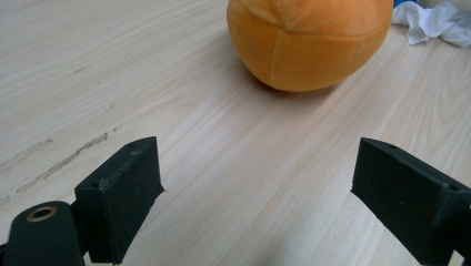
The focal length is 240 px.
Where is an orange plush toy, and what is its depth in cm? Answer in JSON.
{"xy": [306, 42], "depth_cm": 15.1}
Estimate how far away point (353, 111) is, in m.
0.210
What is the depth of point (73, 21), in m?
0.264
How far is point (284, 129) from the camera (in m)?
0.193
